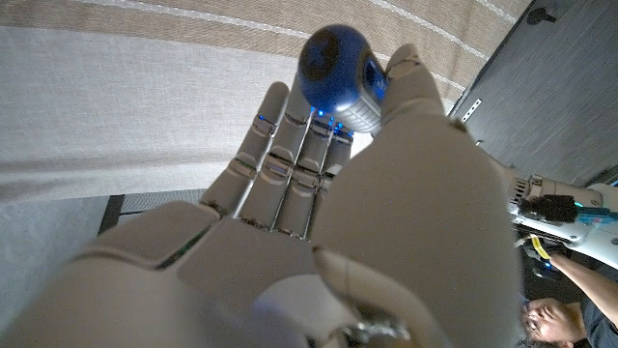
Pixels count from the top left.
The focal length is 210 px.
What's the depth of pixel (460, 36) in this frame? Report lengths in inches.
27.7in
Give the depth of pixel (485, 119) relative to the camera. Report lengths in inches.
76.6in
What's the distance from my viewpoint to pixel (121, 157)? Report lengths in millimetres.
584mm
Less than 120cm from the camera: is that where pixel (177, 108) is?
yep
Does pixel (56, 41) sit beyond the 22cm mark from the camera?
yep
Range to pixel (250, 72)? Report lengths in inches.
21.7in
